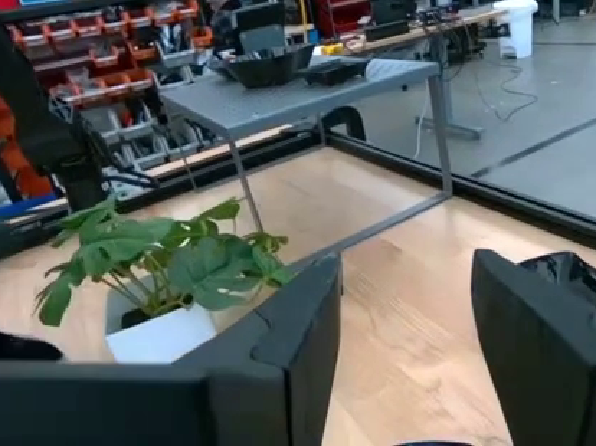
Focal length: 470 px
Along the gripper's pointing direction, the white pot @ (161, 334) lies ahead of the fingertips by 17cm.
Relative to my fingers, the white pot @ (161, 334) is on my left.
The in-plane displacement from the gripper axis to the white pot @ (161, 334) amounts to 15cm to the left and 15cm down.
